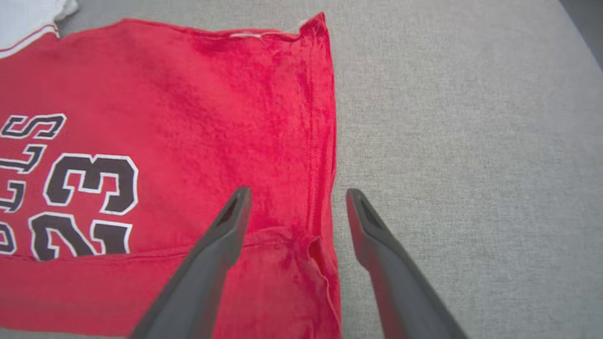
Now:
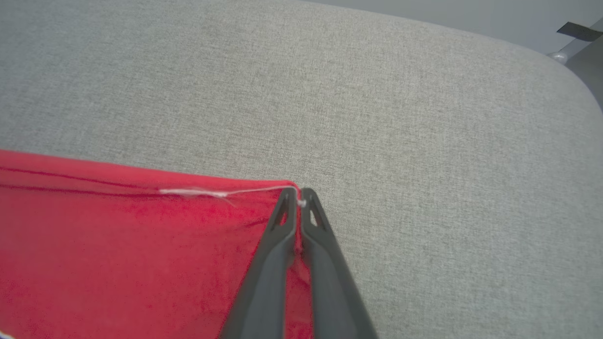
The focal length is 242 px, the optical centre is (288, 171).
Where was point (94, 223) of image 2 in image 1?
[167, 77]
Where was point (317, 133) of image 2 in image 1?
[314, 10]
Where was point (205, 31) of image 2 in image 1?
out of view
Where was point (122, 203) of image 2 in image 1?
[184, 63]
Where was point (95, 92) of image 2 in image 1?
[147, 14]
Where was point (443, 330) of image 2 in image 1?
[434, 109]
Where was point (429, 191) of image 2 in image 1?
[405, 30]
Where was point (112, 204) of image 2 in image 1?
[178, 65]
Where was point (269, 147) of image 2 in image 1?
[281, 22]
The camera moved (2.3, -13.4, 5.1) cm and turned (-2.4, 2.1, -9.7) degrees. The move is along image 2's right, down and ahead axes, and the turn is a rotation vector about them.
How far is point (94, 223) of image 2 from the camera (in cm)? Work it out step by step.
Same point in image 1: (167, 77)
Lens distortion: small
Without the rotation = (167, 77) rotated by (2.4, -2.1, 9.7) degrees = (173, 43)
Shift in y = 43 - 223 = -180 px
Pixels from centre = 43 - 171 = -128 px
Depth = (focal length * move down - pixels from centre * move ahead) / shift = (242 * (-13.4) - (-128) * 5.1) / (-180) = (-3242.8 - (-652.8)) / (-180) = -2590 / (-180) = 14.4 cm
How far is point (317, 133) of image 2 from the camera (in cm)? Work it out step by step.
Same point in image 1: (314, 10)
Lens distortion: small
Without the rotation = (314, 10) rotated by (2.4, -2.1, 9.7) degrees = (334, 2)
Shift in y = 2 - 133 = -131 px
Pixels from centre = 2 - 171 = -169 px
Depth = (focal length * move down - pixels from centre * move ahead) / shift = (242 * (-13.4) - (-169) * 5.1) / (-131) = (-3242.8 - (-861.9)) / (-131) = -2380.9 / (-131) = 18.2 cm
